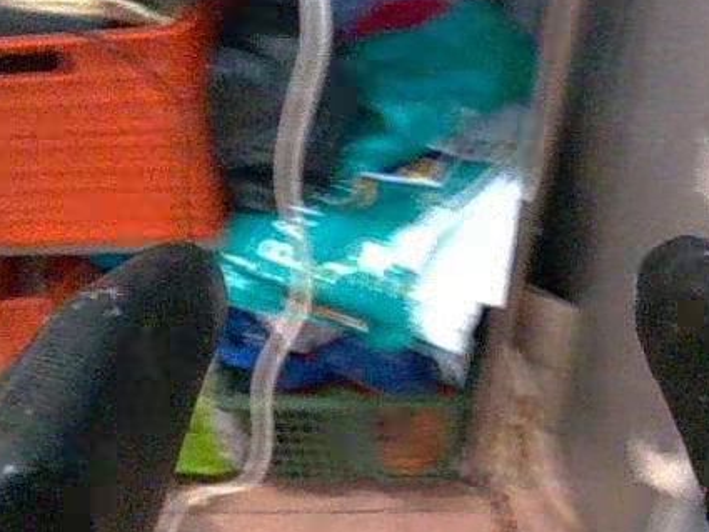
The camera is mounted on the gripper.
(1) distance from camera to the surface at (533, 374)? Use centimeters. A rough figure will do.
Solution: About 84 cm.
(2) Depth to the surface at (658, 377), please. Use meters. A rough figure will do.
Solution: About 0.09 m.
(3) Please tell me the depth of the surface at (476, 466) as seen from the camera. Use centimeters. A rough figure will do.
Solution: About 83 cm.
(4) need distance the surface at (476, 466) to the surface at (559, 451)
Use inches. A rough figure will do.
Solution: About 4 in.
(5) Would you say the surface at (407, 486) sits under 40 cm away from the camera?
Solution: No.
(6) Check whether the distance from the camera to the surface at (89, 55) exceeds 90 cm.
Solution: No.
